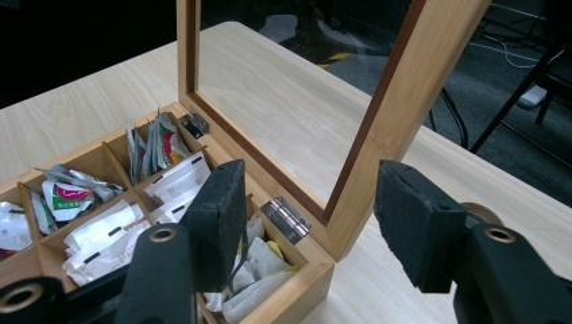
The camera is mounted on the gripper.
### Between the spot at pixel 520,155 and the spot at pixel 316,304, which is further from where the shot was taken? Reply in plain English.
The spot at pixel 520,155 sits farther back.

### Which one is more in the foreground, the spot at pixel 474,269 or the spot at pixel 242,261? Reply in plain English.
The spot at pixel 474,269, I think.

### Depth check: which is nearer the camera, the spot at pixel 567,170 or the spot at pixel 239,116? Reply in plain English.
The spot at pixel 239,116, it seems.

### From the viewpoint of this shot, is the spot at pixel 227,258 under 100 millimetres away? Reply YES or NO.
YES

